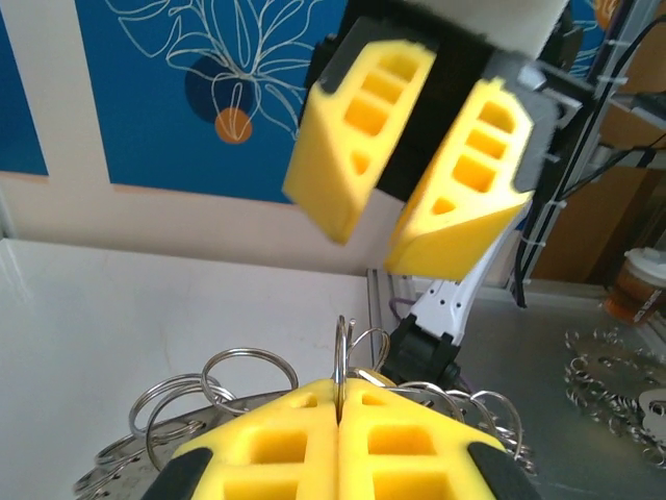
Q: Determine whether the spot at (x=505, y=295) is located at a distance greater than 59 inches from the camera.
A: no
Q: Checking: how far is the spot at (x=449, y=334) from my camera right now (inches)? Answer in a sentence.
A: In this image, the depth of the spot at (x=449, y=334) is roughly 18.3 inches.
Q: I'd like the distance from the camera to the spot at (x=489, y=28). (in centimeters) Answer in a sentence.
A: The spot at (x=489, y=28) has a depth from the camera of 13.5 centimeters.
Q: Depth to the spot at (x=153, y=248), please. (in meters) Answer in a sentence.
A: The depth of the spot at (x=153, y=248) is 0.815 meters.
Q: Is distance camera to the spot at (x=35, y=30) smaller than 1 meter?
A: yes
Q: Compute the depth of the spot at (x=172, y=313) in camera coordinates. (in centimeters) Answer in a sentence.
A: The distance between the lens and the spot at (x=172, y=313) is 66.5 centimeters.
